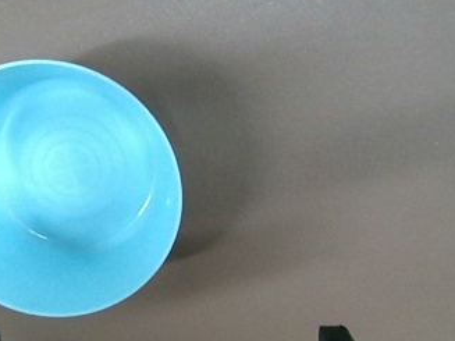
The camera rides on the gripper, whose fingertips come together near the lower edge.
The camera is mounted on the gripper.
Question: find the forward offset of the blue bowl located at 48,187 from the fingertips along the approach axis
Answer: 0.129 metres

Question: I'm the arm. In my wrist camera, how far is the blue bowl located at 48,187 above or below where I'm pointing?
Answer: 0.022 metres up

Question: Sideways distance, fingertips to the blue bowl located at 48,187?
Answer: 0.068 metres left

